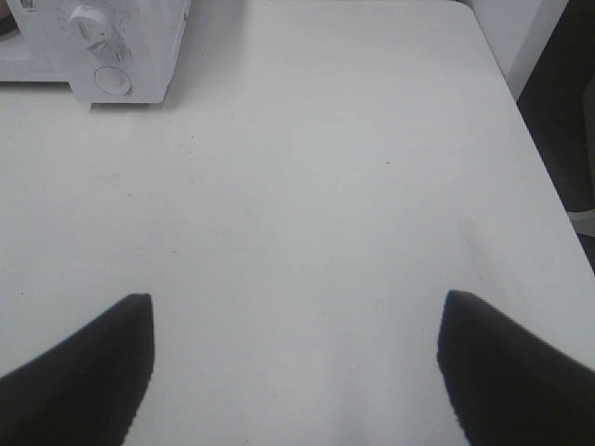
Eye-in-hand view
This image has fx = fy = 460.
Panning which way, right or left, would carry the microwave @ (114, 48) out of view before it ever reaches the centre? right
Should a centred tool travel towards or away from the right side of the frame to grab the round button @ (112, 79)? away from
